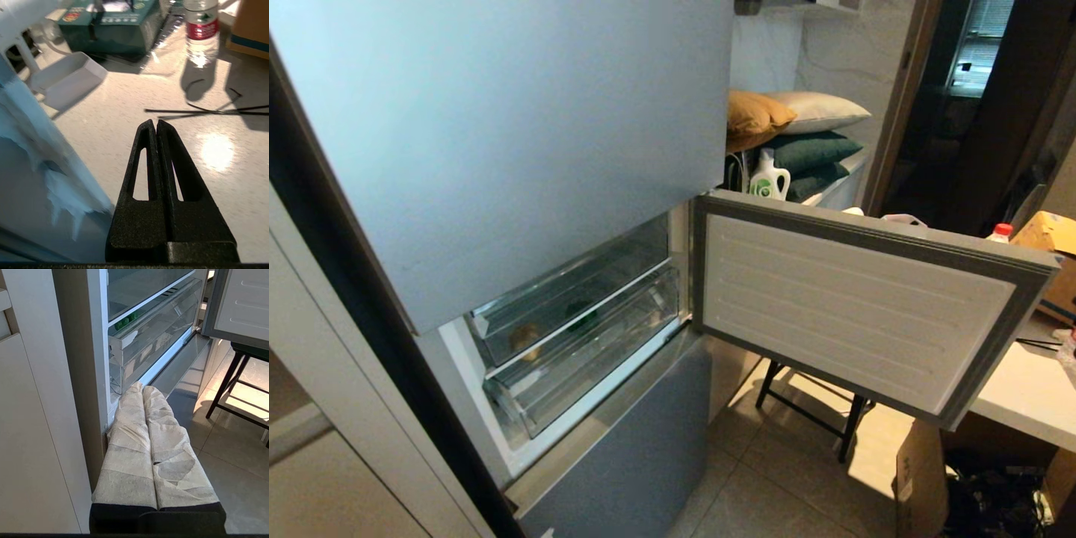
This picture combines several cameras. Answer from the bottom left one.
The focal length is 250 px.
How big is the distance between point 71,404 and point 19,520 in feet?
0.71

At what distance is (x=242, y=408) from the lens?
172.3cm

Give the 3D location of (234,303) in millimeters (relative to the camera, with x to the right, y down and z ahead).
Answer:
(288, -289, 740)

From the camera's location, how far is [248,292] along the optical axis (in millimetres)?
707

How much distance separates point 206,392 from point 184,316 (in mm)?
1148

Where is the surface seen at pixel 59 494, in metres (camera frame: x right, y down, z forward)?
(-0.156, 0.188, 0.497)

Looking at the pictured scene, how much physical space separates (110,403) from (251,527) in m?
1.04

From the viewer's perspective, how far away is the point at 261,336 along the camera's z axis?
2.492ft

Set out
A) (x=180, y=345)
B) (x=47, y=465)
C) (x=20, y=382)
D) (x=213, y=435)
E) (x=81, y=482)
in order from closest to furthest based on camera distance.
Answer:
(x=20, y=382) → (x=47, y=465) → (x=81, y=482) → (x=180, y=345) → (x=213, y=435)

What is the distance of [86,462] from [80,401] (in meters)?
0.21

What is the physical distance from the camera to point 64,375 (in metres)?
0.37

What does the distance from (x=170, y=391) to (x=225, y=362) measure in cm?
162.9

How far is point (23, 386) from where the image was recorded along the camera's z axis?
0.31 metres

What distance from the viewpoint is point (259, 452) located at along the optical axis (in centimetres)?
145.6

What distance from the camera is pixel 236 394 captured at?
1819mm

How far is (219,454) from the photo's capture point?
56.61 inches

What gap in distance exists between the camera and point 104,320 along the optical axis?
1.250 ft

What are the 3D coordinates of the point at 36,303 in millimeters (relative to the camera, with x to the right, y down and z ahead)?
(-114, -116, 280)

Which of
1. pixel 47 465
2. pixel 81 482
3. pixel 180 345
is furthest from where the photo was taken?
pixel 180 345

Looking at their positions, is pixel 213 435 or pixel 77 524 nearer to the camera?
pixel 77 524

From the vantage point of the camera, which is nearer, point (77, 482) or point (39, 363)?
point (39, 363)

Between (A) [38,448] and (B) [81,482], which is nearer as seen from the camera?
(A) [38,448]

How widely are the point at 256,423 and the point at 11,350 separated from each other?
1.48m
